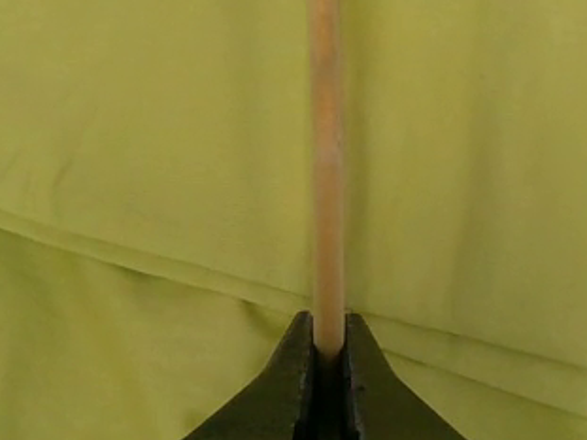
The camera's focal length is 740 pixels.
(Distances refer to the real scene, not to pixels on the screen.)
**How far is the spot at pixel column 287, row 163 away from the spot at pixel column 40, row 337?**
80 mm

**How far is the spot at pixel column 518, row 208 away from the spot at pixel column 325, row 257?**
52 mm

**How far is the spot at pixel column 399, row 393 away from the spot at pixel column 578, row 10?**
148 mm

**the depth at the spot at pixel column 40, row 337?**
199 mm

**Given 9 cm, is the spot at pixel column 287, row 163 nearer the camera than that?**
no

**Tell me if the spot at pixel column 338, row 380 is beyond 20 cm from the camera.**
no

